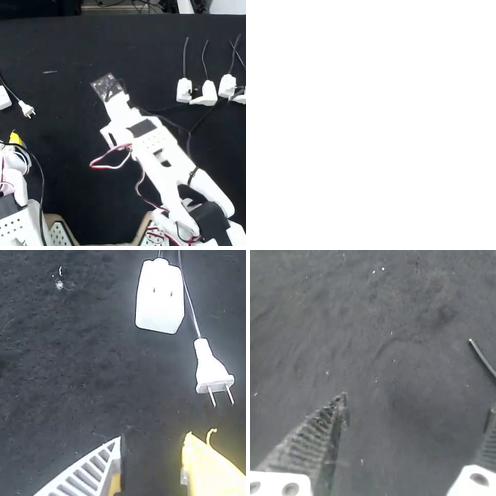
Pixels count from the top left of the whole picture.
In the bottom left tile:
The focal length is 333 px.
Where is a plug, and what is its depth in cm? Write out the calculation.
Position in the image: (213, 373)
Endpoints: (196, 373), (226, 371)
Apparent span = sqrt((226 - 196)^2 + (373 - 371)^2) = 30 px
True span: about 2.0 cm
Depth = focal length * true span / apparent span = 333 * 2.0 / 30 = 22.2 cm
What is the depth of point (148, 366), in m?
0.223
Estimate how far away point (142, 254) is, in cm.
26.9
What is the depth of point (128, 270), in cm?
25.8
